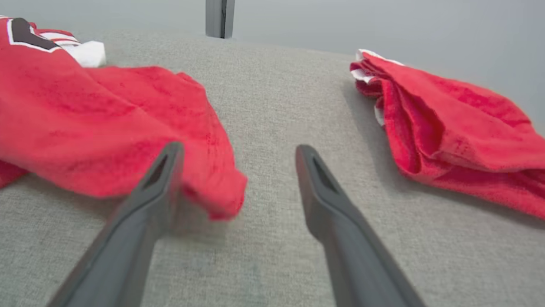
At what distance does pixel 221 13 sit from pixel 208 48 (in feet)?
1.12

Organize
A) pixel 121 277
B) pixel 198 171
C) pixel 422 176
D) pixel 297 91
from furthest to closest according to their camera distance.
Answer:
pixel 297 91
pixel 422 176
pixel 198 171
pixel 121 277

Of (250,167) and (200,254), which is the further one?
(250,167)

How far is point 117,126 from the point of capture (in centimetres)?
15.9

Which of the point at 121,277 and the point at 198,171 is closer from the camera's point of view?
the point at 121,277

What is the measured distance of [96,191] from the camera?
143 millimetres

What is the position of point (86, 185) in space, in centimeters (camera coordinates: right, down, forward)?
(-9.9, 1.7, 14.3)

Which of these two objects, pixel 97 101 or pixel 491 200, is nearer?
pixel 97 101

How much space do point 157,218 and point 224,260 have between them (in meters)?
0.08

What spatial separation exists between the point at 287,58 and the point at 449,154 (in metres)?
0.21

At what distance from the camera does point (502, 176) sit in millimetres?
199

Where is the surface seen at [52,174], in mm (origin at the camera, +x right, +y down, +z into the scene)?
(-118, 12, 141)

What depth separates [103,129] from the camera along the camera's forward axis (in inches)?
6.18

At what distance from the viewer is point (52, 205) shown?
0.15 meters

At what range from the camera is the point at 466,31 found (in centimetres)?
62.4

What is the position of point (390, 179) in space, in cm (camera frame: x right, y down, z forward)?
(8.2, 1.8, 21.1)

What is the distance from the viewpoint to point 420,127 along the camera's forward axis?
19.5 cm

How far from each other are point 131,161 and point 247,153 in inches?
3.15

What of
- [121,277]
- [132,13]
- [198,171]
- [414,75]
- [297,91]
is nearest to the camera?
[121,277]

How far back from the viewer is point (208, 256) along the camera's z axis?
15.0cm

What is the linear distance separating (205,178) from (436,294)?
0.443 ft

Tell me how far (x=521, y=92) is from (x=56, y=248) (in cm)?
93.8

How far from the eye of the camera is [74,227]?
0.14 metres
